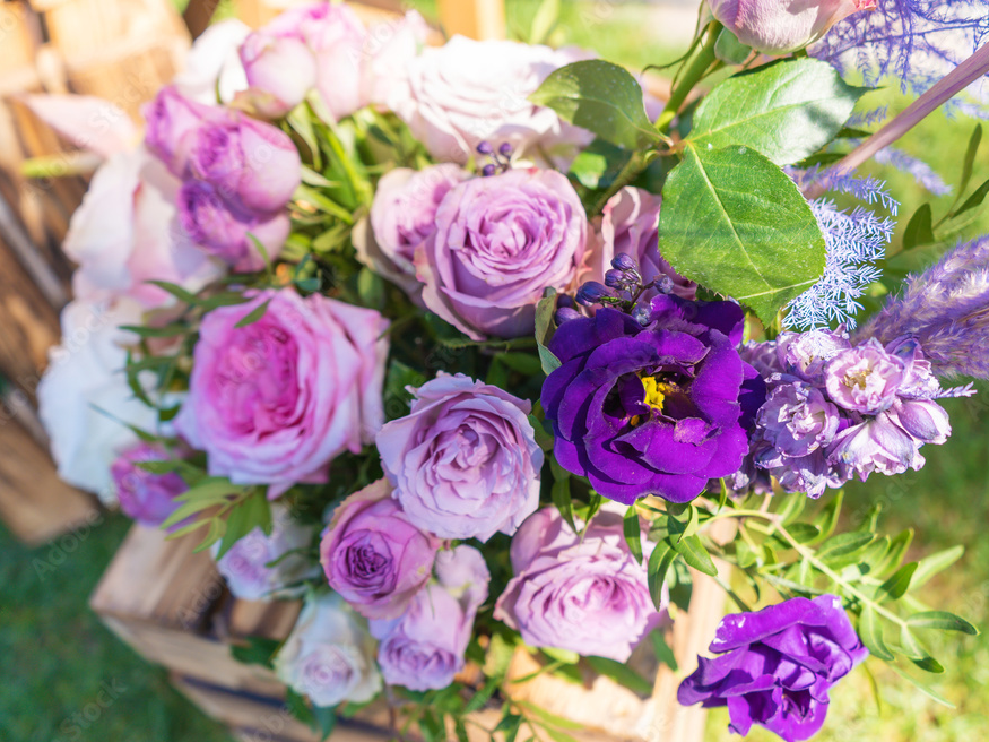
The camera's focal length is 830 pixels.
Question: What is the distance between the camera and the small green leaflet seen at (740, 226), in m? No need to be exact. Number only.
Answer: 0.25

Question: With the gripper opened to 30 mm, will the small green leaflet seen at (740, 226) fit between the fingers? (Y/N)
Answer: N

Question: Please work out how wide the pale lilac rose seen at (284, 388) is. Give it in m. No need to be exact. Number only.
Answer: 0.07

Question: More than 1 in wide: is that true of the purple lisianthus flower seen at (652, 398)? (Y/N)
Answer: Y

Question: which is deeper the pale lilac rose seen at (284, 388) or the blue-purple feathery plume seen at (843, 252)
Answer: pale lilac rose

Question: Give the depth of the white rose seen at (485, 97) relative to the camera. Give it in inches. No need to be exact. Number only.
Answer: 13

